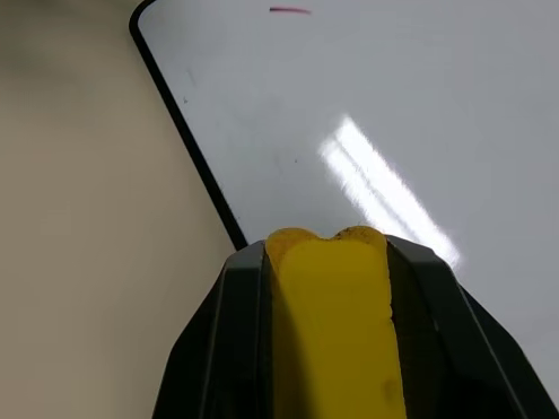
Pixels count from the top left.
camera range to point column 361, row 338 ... 3.3 in
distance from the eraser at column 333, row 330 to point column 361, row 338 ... 0.2 in
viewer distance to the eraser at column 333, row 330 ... 3.3 in
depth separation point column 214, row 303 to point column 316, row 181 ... 3.0 in
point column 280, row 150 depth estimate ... 6.4 in
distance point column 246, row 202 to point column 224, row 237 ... 0.8 in
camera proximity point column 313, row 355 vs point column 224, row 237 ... point column 313, row 355
